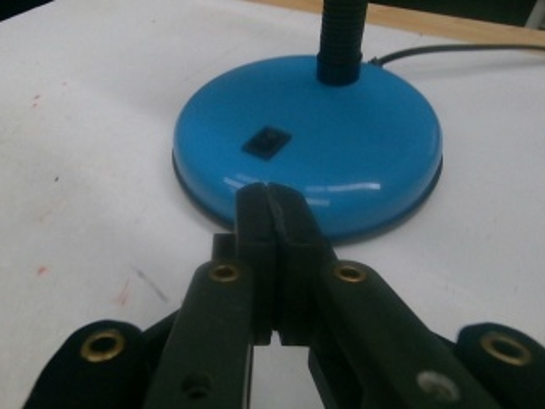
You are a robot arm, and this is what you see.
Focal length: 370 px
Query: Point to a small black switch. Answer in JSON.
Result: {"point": [266, 142]}
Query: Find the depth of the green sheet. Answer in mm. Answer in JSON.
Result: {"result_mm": null}
